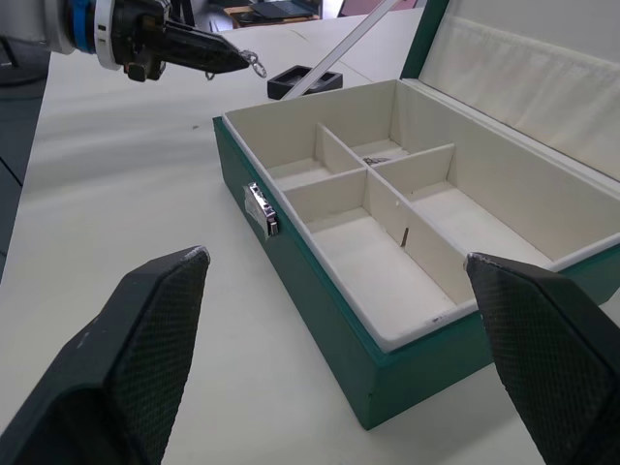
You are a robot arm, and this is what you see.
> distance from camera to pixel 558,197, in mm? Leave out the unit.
234
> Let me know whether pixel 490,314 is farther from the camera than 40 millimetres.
Yes.
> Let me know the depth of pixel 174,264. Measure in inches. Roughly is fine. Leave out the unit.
3
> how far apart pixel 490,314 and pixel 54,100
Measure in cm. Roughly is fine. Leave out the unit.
54
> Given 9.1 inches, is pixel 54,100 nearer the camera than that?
No.
